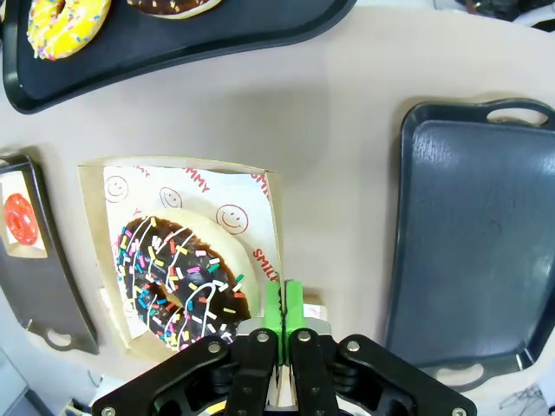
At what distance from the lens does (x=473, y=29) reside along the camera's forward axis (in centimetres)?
23.7

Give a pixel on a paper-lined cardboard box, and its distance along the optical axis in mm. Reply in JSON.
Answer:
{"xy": [254, 186], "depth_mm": 139}

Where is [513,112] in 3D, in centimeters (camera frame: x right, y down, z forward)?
(24.9, -11.0, 26.0)

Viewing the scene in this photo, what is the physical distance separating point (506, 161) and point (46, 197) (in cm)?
61.8

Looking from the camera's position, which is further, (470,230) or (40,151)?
(40,151)

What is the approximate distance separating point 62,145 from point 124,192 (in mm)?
316

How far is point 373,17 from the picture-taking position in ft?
0.830

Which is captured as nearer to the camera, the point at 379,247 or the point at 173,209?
the point at 173,209

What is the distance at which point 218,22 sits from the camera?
273mm

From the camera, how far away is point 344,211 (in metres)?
0.332

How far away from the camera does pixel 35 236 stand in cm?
38.9

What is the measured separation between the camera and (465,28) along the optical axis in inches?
9.40

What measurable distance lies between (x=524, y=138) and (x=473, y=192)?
9.0 centimetres

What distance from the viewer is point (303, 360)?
0.292ft

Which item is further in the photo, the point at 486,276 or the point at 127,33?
the point at 486,276

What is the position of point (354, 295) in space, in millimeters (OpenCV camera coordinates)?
(89, 99, 370)

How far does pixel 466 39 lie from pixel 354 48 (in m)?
0.121

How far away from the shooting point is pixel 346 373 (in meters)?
0.092
